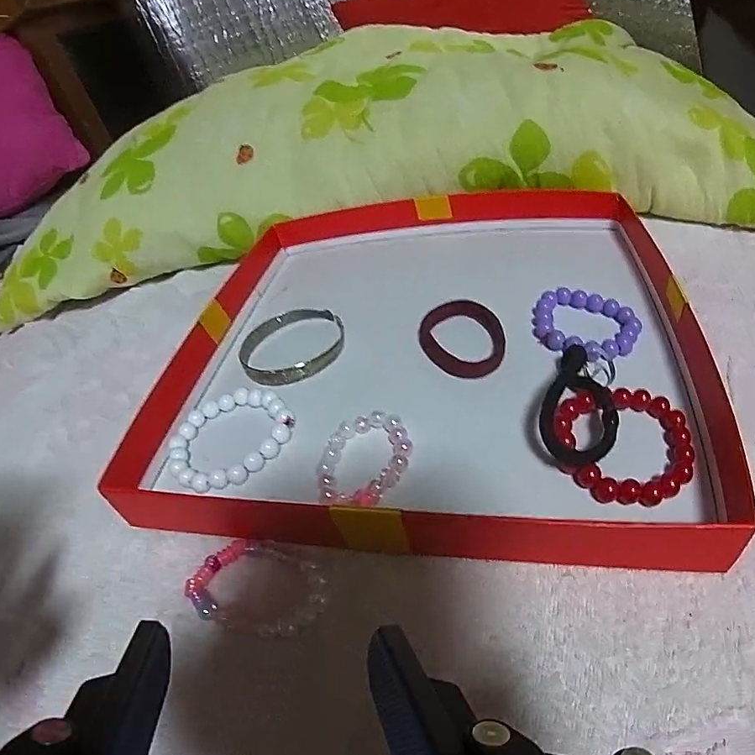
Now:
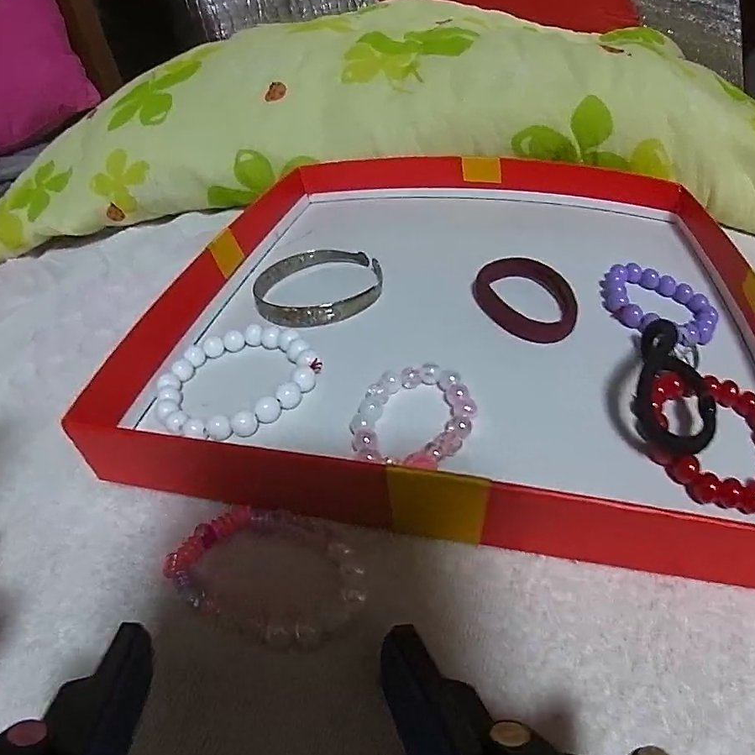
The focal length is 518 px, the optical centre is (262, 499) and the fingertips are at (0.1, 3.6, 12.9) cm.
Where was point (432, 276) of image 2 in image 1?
[386, 325]
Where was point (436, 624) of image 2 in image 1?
[379, 615]
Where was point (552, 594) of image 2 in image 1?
[469, 586]
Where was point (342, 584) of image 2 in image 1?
[309, 591]
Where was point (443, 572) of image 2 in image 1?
[384, 577]
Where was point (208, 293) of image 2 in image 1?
[204, 360]
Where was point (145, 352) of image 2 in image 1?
[157, 419]
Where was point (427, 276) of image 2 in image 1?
[382, 326]
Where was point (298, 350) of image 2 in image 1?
[276, 409]
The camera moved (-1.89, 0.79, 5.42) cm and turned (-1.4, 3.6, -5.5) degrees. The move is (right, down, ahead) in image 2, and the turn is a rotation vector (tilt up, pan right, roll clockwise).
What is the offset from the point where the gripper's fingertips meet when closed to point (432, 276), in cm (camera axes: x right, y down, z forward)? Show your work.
Same point in image 1: (386, 325)
Lens distortion: too large to triangulate
Estimated depth ≈ 21.8 cm
Right of the camera ≈ 8.0 cm
Down from the camera ≈ -10.5 cm
From the fingertips = (right, down, depth) - fingertips = (8.0, -10.5, 21.8) - (0.1, 3.6, 12.9) = (7.9, -14.1, 8.9) cm
Between the fingers? no
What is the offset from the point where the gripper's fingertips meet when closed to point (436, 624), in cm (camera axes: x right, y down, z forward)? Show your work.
Same point in image 1: (379, 615)
Lens distortion: small
Without the rotation = (379, 615) rotated by (1.4, -3.6, 5.5) degrees = (334, 609)
Parallax in x = 334 - 436 = -102 px
Pixels from centre = 334 - 262 = 72 px
Depth = (focal length * move right - pixels from centre * move ahead) / parallax = (518 * (-1.89) - 72 * 5.42) / (-102) = (-979.02 - 390.24) / (-102) = -1369.26 / (-102) = 13.4 cm
Right of the camera ≈ 4.8 cm
Down from the camera ≈ 3.5 cm
From the fingertips = (right, down, depth) - fingertips = (4.8, 3.5, 13.4) - (0.1, 3.6, 12.9) = (4.7, -0.1, 0.5) cm
Between the fingers? maybe
